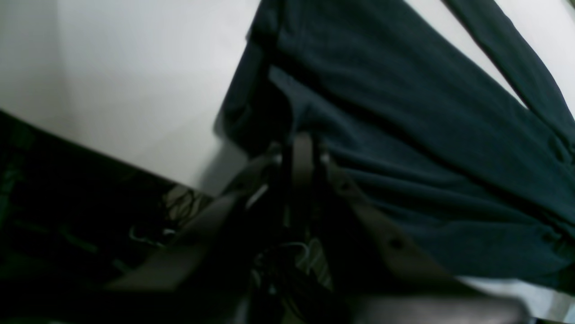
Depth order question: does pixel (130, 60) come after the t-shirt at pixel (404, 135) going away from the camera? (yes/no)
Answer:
No.
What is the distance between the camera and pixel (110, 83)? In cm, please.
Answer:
That's 14.2 cm.
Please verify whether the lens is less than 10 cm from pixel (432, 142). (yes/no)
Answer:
No.
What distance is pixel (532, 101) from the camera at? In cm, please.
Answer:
About 30.9 cm from the camera.
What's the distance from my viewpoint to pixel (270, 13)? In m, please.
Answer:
Looks like 0.182 m.
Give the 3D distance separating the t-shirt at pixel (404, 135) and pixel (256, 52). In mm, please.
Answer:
138 mm
